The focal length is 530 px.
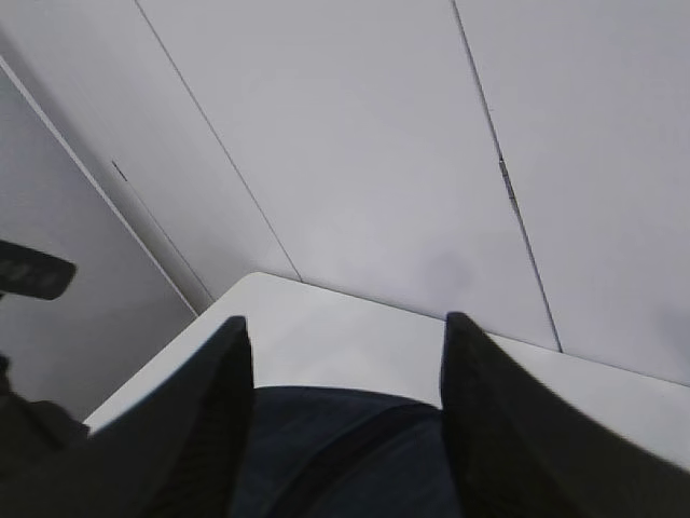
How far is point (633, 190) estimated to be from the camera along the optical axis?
334mm

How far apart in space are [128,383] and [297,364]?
29.5 cm

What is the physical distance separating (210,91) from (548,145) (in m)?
0.393

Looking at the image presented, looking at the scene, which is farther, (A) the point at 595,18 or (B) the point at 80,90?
(B) the point at 80,90

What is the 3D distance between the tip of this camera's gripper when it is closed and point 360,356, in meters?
0.486

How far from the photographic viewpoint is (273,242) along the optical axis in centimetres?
75.4

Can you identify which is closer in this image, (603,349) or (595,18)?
(595,18)

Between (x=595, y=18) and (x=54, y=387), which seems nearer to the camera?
(x=595, y=18)

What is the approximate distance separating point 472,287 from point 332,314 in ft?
0.748

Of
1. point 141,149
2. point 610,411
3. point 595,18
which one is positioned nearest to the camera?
point 595,18

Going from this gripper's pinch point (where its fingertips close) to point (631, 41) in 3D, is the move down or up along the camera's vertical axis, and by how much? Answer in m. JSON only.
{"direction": "up", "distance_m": 0.129}

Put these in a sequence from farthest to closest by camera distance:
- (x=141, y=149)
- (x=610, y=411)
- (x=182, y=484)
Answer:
(x=141, y=149)
(x=610, y=411)
(x=182, y=484)

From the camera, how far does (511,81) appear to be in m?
0.340

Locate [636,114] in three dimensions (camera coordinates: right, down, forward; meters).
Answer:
(0.164, -0.071, 0.303)

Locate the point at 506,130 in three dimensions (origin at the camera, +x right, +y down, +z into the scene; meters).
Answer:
(0.110, -0.075, 0.367)

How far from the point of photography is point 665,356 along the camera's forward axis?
0.403m

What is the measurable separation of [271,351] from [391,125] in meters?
0.361

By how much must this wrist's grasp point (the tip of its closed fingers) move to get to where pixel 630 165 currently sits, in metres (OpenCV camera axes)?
(0.173, -0.070, 0.204)

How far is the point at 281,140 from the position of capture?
56.7 centimetres

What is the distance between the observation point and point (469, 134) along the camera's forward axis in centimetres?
38.9

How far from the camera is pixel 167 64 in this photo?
2.058 ft

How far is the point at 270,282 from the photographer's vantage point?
0.820 meters

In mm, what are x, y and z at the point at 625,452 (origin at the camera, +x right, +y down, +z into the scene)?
(36, 27, 69)

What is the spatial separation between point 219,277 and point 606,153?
2.712 ft

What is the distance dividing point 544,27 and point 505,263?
0.208m

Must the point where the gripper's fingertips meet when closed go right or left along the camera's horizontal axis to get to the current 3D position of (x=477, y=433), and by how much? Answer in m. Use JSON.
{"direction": "right", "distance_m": 0.024}

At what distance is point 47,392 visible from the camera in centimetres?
112.4
